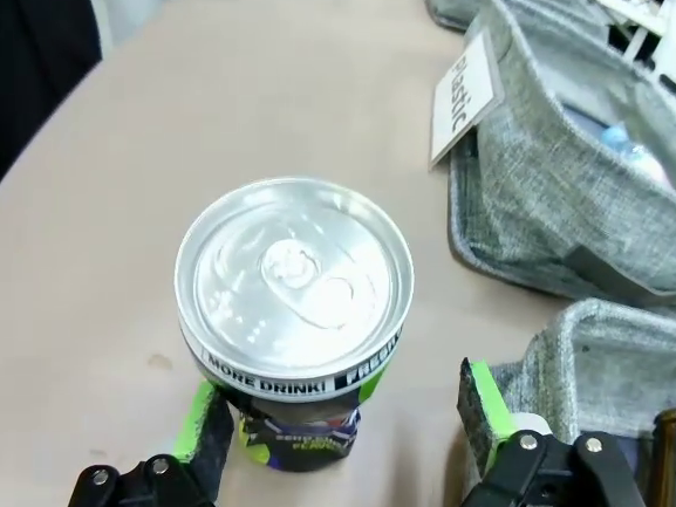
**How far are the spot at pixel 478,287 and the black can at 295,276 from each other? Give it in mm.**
191 mm.

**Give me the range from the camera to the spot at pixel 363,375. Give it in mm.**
87 mm.

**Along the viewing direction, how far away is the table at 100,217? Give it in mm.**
242 mm.

